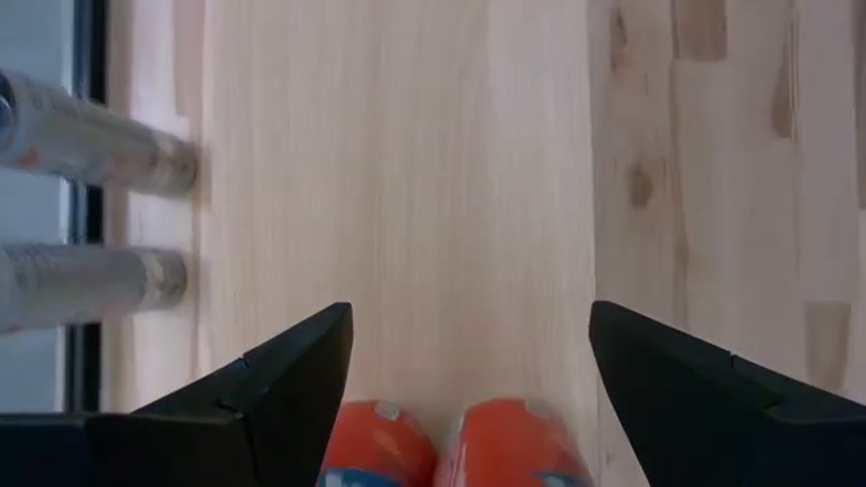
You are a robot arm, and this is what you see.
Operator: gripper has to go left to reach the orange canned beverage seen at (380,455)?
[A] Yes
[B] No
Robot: A
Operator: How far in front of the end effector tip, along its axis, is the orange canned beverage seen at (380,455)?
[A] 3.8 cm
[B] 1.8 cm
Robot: A
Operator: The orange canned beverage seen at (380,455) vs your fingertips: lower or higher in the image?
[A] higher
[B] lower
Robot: B
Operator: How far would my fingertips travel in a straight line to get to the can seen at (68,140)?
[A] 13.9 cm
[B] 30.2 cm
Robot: B
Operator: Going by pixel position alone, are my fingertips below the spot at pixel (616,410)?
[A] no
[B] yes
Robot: A
